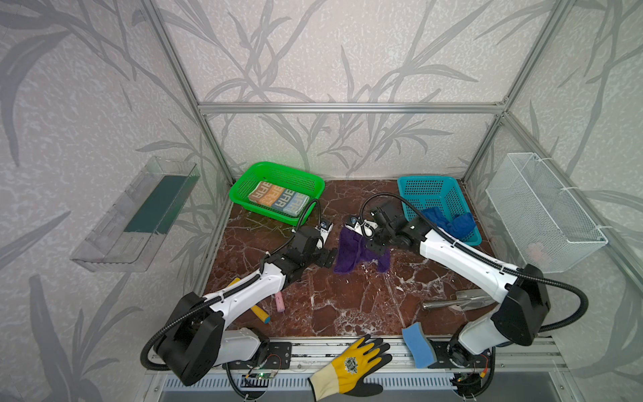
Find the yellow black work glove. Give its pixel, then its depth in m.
(347, 375), 0.704 m
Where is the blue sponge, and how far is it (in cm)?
(421, 349), 73.1 cm
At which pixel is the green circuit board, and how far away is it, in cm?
(250, 380), 73.7 cm
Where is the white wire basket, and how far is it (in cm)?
(552, 223), 63.4 cm
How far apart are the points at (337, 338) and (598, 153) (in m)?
0.91
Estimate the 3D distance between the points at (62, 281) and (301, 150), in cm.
85.7
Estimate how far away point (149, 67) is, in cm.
74.7
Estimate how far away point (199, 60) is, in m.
0.85
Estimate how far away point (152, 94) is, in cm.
76.5
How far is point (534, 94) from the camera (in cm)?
85.5
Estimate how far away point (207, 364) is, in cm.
43.7
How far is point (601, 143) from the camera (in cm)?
63.9
